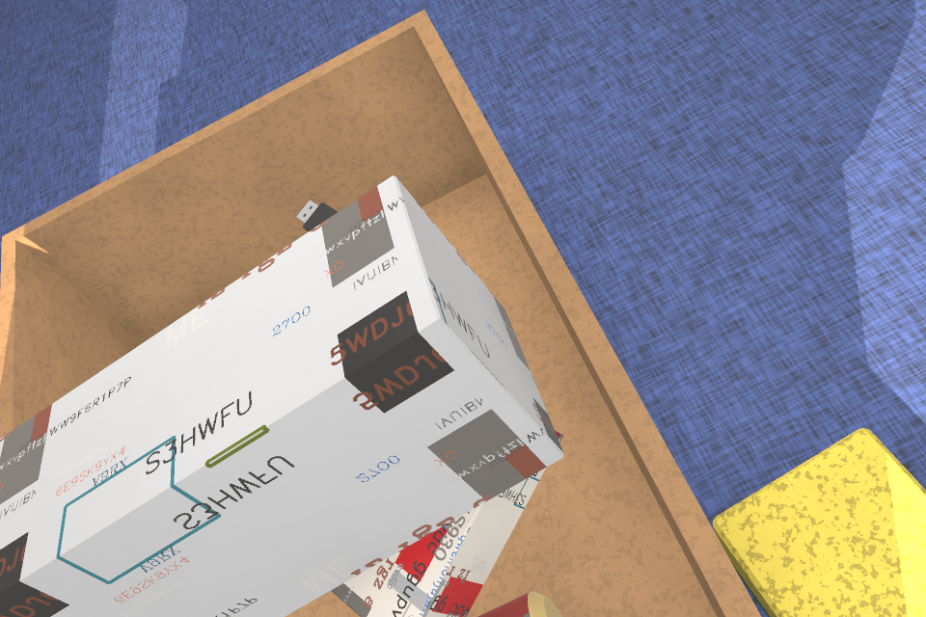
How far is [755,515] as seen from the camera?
0.352m

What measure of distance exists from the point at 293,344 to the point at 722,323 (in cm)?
24.7

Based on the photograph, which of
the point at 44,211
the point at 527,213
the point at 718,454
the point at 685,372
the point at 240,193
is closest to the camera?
the point at 527,213

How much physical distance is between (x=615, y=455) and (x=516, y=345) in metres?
0.120

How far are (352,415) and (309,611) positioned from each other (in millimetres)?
210

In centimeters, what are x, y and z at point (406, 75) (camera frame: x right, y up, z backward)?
(-3.0, 12.6, -47.8)

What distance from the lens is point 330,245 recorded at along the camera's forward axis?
0.963ft

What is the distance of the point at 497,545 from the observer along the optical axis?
32.3 cm

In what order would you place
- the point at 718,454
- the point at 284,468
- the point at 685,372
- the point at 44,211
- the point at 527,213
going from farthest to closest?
the point at 44,211 → the point at 685,372 → the point at 718,454 → the point at 527,213 → the point at 284,468

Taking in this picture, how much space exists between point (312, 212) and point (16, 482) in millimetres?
216

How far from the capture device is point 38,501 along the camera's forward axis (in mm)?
293

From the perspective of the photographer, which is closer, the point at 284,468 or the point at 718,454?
the point at 284,468

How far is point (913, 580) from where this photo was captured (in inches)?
12.59

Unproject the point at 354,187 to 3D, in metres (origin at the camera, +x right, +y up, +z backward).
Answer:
(-0.064, 0.072, -0.523)

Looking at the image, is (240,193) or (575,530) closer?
(575,530)

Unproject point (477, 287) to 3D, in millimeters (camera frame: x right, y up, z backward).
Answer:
(5, 8, -320)

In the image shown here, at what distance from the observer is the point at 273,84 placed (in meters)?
0.684

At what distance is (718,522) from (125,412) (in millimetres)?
229

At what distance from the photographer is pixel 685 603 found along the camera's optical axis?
1.215 ft

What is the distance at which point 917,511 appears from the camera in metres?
0.332

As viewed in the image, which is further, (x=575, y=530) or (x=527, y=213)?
(x=575, y=530)

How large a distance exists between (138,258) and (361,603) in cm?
28.0

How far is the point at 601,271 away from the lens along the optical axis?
48.1cm
